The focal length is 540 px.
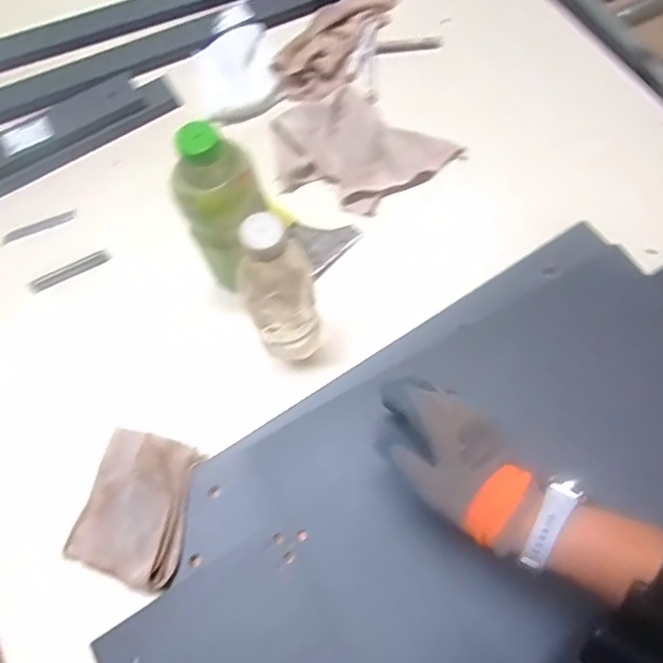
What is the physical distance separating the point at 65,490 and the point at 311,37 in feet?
2.320

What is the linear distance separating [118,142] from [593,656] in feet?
2.575

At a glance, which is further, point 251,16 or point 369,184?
point 251,16

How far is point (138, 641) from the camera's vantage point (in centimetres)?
49.6

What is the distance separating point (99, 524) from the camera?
1.870 ft

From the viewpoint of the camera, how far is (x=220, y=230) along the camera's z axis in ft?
1.817

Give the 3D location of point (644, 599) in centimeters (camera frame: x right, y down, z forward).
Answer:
(19.3, 16.5, 33.2)

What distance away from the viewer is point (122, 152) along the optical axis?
75.2cm

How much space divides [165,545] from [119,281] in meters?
0.360

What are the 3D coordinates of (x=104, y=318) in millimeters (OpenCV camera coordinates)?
(-301, -18, 714)

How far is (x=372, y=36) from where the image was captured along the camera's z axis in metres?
0.817

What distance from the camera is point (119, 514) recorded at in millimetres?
568

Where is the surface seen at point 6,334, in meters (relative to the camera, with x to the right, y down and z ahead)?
(-0.405, 0.004, 0.672)

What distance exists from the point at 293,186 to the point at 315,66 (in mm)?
190

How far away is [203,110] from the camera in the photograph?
78.3 cm

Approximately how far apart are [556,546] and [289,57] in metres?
0.711

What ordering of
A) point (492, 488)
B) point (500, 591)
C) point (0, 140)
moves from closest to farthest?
point (492, 488)
point (500, 591)
point (0, 140)

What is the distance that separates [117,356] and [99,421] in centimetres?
8.7

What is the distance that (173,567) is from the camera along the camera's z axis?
0.524 metres

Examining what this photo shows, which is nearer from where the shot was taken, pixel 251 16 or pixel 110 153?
pixel 110 153

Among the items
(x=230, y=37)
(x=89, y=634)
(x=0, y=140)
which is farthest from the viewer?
(x=230, y=37)

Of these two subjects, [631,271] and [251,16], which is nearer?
[631,271]

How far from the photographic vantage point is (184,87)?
793 millimetres
